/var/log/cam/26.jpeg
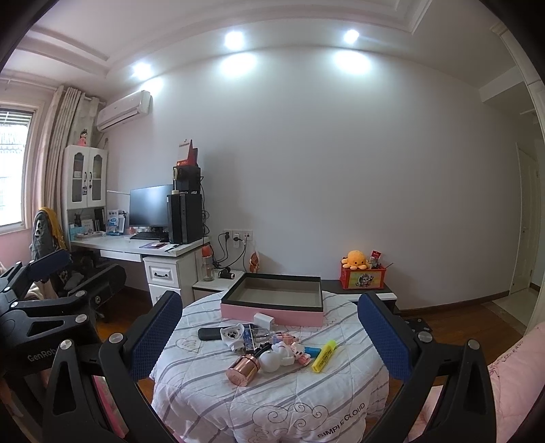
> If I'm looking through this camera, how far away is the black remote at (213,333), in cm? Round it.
45 centimetres
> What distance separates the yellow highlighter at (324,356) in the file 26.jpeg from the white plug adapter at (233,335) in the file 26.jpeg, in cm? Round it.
21 centimetres
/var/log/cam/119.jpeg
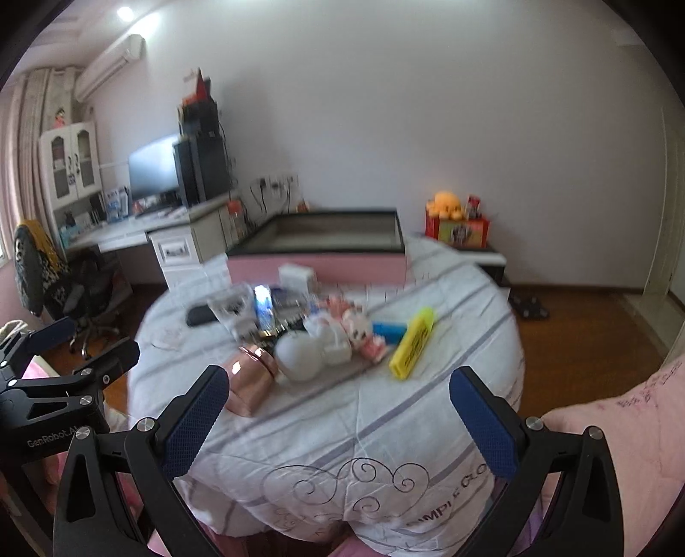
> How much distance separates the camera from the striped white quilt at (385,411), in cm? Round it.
19 centimetres
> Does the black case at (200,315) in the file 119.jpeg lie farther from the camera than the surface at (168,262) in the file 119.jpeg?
no
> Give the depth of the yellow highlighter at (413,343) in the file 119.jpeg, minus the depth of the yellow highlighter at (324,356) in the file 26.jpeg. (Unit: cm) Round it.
-12 centimetres
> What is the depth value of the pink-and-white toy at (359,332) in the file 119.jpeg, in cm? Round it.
24 centimetres
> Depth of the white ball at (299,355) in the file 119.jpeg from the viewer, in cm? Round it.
22 centimetres
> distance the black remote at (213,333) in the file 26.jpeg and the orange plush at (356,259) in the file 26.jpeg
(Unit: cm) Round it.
121 centimetres
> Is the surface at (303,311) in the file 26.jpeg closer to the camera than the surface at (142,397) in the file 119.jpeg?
no
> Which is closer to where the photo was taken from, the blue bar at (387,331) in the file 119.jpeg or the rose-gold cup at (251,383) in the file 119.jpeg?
the rose-gold cup
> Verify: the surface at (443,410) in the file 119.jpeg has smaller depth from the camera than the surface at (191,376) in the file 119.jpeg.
yes
